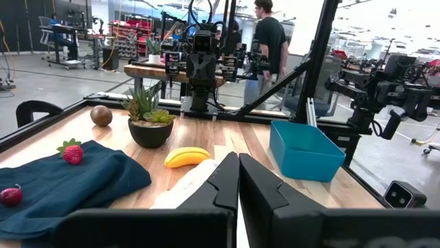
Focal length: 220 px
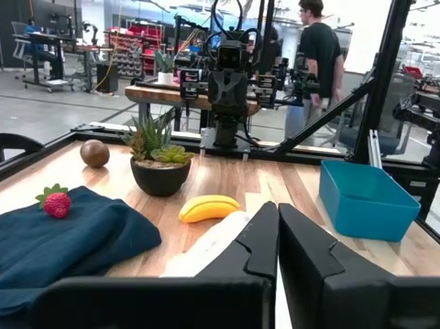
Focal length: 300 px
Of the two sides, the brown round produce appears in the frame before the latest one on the left.
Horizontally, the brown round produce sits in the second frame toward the left.
